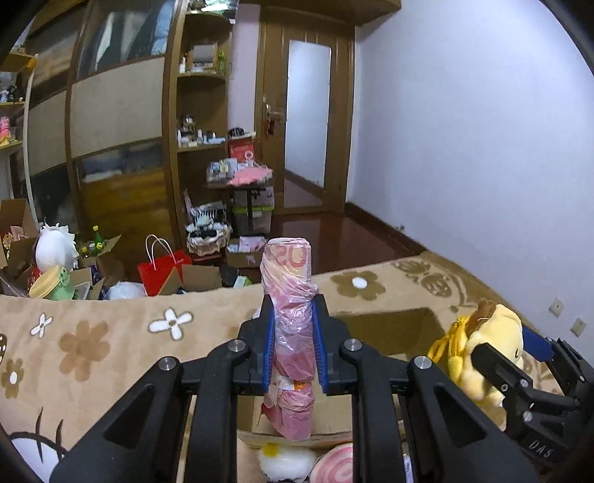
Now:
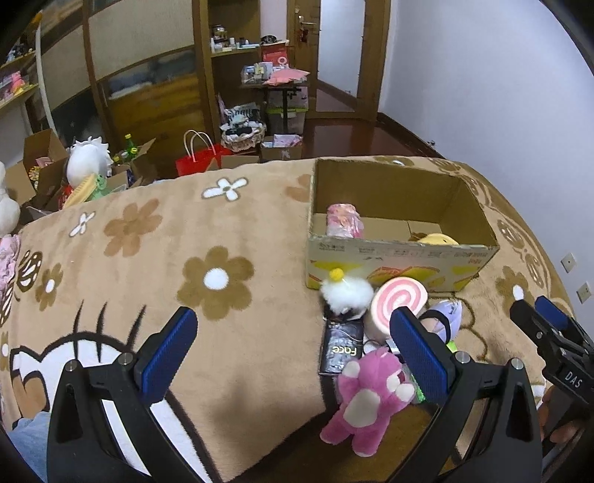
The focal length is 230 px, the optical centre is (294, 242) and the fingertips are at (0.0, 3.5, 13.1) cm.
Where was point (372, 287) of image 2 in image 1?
[314, 453]
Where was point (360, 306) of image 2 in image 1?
[298, 477]
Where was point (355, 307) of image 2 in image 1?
[292, 478]
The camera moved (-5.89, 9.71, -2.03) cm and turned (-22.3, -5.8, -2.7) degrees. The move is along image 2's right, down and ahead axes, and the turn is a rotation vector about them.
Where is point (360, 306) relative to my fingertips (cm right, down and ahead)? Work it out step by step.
Same point in image 1: (298, 477)
Lens distortion: too large to triangulate
Estimated depth ~ 23.5 cm
Right of the camera ~ 7.2 cm
Down from the camera ~ 7.0 cm
From the fingertips = (right, down, depth) - fingertips = (7.2, 7.0, 23.5) - (0.0, 3.5, 13.1) = (7.2, 3.5, 10.4) cm
Between the fingers? no
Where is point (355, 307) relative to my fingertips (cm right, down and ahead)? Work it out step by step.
Same point in image 1: (292, 478)
Lens distortion: too large to triangulate
Estimated depth ~ 23.7 cm
Right of the camera ~ 6.6 cm
Down from the camera ~ 7.1 cm
From the fingertips = (right, down, depth) - fingertips = (6.6, 7.1, 23.7) - (0.0, 3.5, 13.1) = (6.6, 3.6, 10.6) cm
Between the fingers? no
